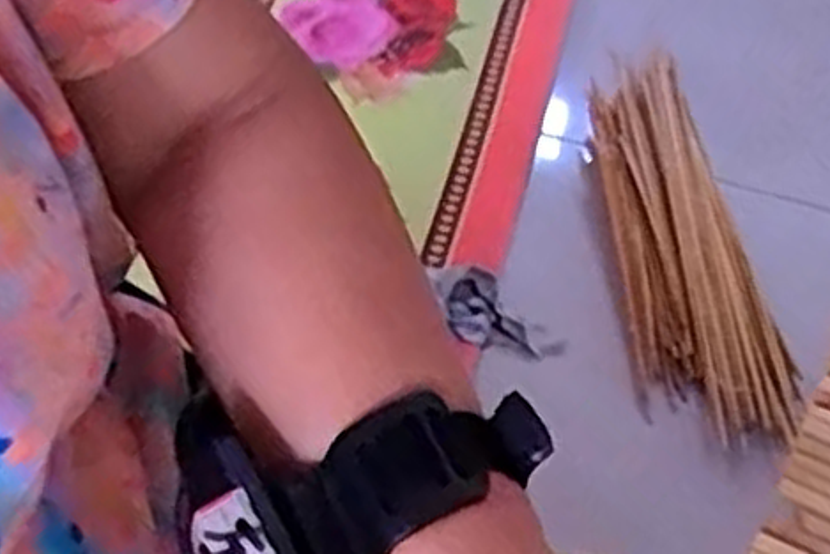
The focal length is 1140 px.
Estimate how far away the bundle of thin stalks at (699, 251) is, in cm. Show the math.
Edges: (624, 64), (777, 447)
Physical size ≈ 32.0 cm
Size in pixels = √((777 − 624)² + (447 − 64)²) = 412 px
Depth = focal length × physical size / size in pixels = 1140 × 32.0 / 412 = 88.5 cm
